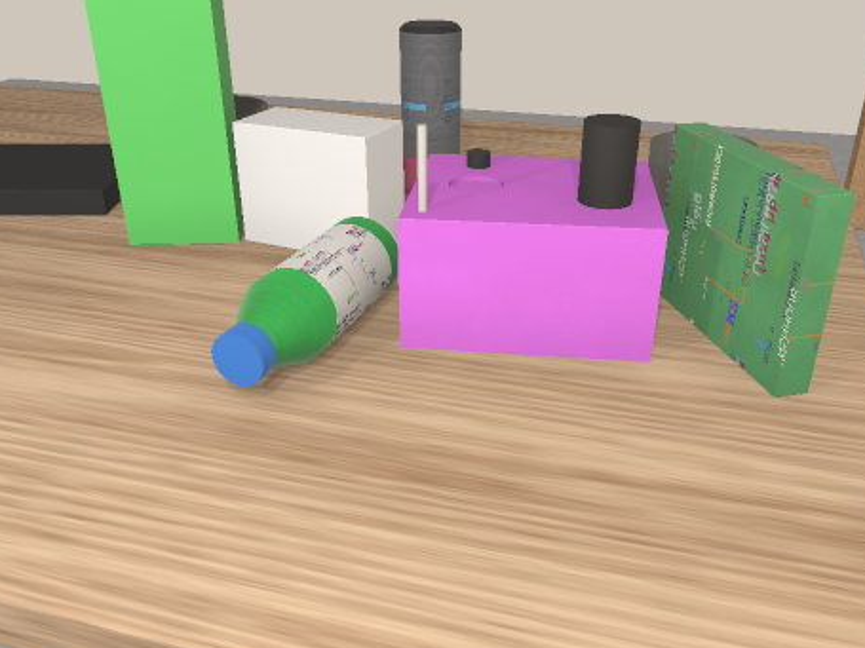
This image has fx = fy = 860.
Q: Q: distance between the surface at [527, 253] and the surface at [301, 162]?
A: approximately 214 mm
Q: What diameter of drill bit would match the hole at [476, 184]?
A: approximately 34 mm
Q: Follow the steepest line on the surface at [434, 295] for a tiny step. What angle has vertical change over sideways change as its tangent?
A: approximately 90°
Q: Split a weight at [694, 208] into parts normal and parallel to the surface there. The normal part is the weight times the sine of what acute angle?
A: approximately 0°
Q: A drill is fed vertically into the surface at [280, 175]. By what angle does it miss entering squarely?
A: approximately 90°
